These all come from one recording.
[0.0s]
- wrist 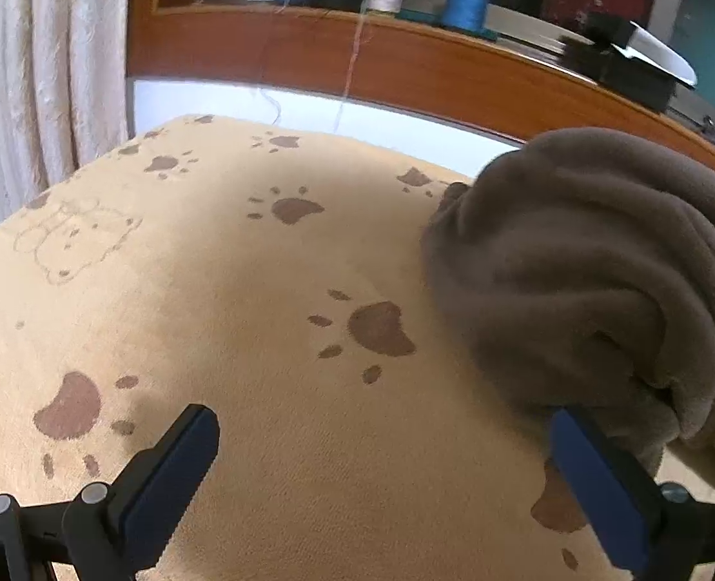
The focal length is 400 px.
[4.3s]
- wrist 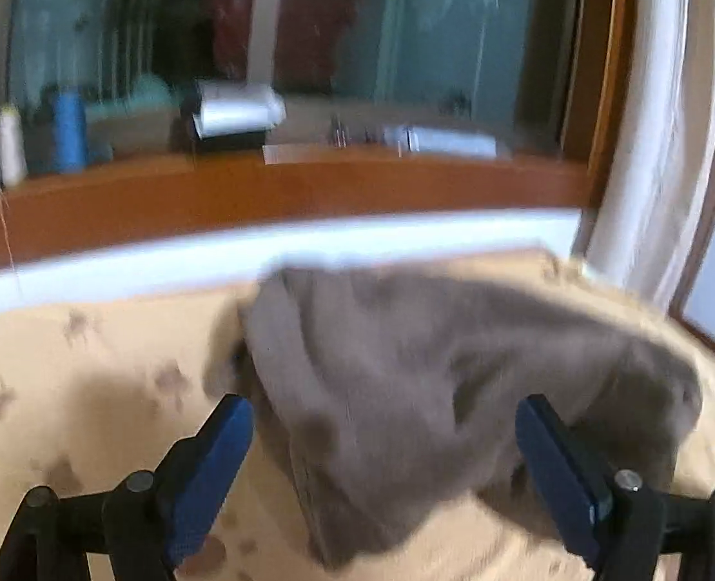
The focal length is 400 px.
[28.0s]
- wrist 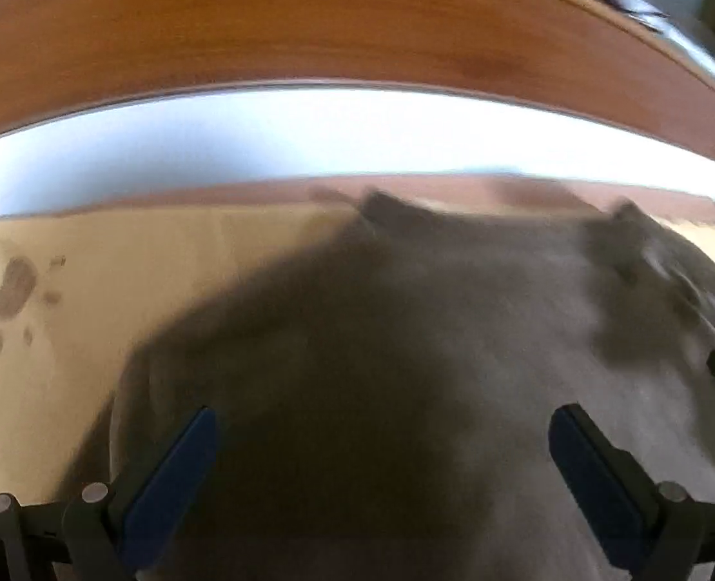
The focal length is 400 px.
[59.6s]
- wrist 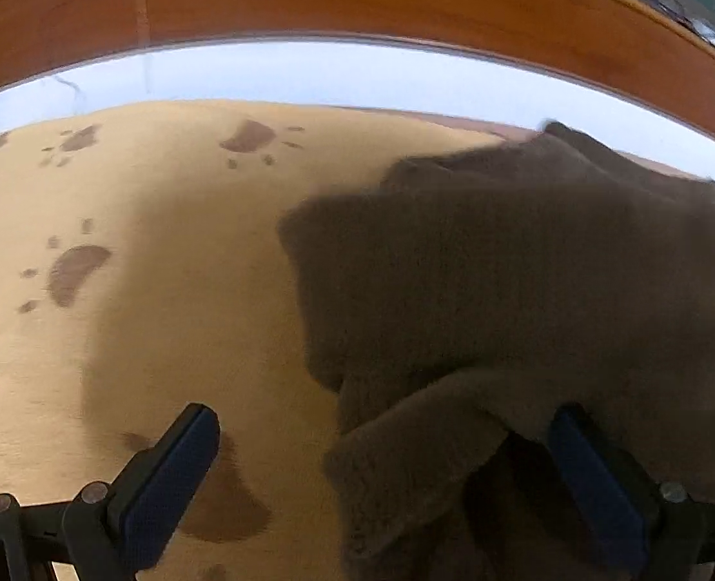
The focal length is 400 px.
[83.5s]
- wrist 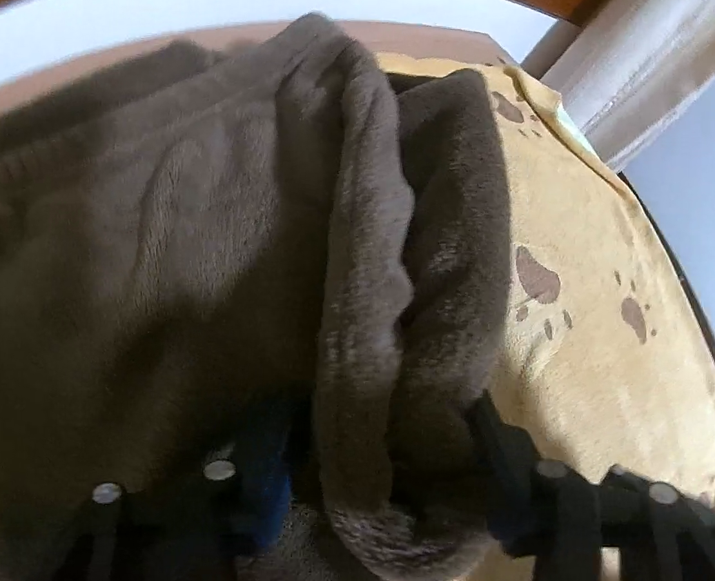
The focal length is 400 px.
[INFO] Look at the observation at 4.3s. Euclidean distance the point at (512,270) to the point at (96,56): 0.754 m.
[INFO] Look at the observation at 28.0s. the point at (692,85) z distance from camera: 0.282 m.
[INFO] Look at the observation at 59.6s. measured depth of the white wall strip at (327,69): 0.308 m.
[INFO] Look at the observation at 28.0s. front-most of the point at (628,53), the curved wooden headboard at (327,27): The curved wooden headboard at (327,27).
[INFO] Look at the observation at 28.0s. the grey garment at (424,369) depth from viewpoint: 0.180 m.
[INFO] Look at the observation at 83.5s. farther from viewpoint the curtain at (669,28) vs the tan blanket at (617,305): The curtain.
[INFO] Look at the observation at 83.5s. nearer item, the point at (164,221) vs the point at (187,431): The point at (187,431).
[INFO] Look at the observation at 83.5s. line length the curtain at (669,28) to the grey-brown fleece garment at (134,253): 0.686 m.
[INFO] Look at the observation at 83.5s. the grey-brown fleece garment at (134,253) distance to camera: 0.140 m.
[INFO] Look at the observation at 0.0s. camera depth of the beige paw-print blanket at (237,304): 0.220 m.
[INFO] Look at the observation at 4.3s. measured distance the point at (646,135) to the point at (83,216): 1.024 m.
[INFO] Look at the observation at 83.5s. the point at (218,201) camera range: 0.161 m.
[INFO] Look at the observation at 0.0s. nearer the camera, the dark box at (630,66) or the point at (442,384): The point at (442,384).
